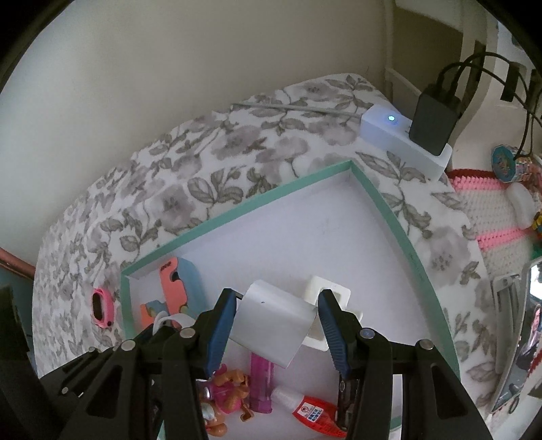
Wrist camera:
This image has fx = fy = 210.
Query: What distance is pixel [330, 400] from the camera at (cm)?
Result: 13.2
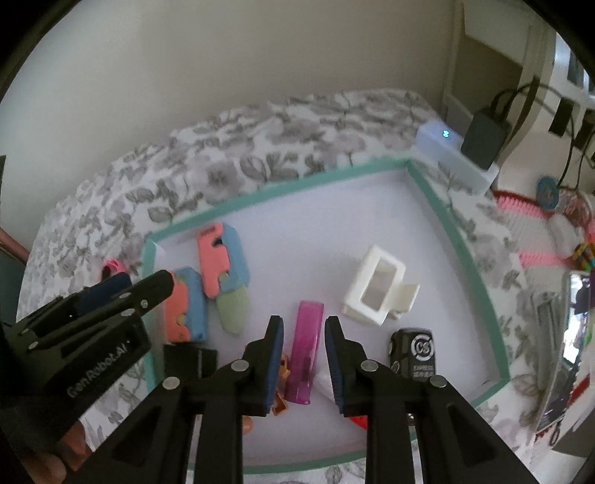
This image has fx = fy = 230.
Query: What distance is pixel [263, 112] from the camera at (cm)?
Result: 32.2
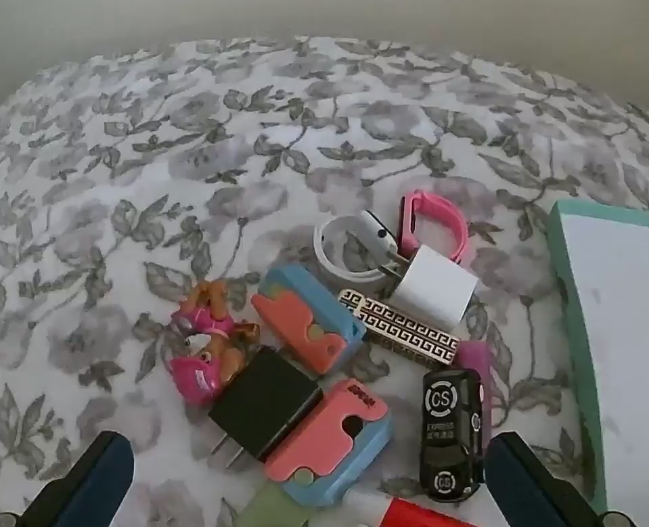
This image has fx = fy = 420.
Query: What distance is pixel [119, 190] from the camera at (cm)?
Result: 34.8
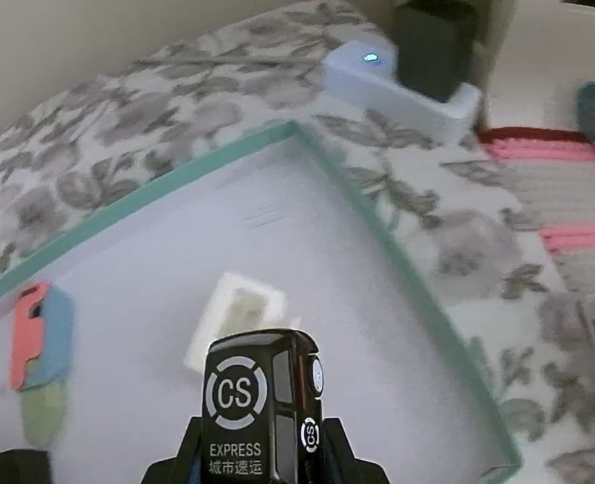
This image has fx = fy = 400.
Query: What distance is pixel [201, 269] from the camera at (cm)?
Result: 22.8
